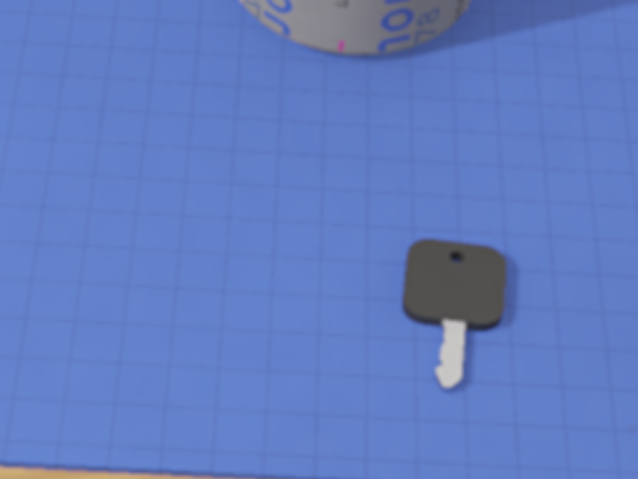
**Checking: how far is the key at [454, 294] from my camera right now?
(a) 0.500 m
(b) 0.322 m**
a

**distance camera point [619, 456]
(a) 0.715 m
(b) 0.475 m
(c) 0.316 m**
b

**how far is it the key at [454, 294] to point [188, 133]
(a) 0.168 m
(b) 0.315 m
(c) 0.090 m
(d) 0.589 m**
c

